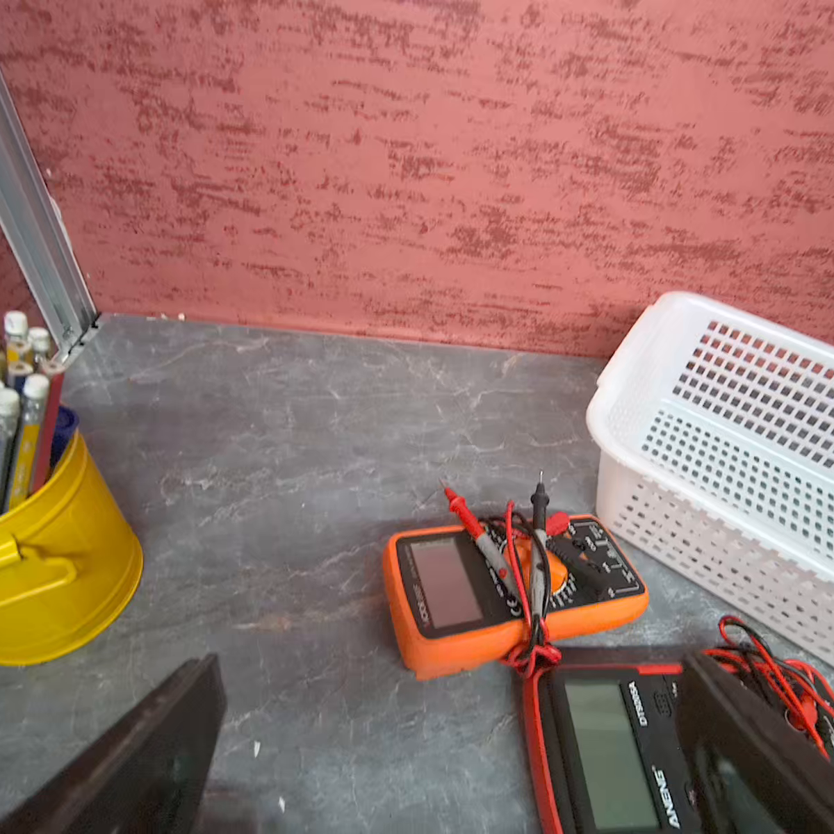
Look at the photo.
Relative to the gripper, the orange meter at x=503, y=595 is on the right.
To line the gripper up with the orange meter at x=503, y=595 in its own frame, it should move 3.6 cm right and 13.1 cm down.
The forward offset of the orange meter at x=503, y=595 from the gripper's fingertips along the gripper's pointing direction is 14.4 cm.
